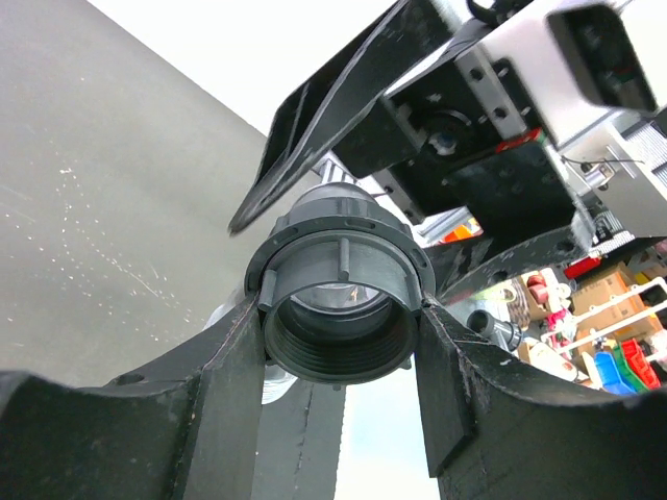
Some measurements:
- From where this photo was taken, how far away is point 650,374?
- Around 247.9cm.
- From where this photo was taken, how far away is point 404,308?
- Around 12.5cm.
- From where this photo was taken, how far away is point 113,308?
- Around 41.3cm.
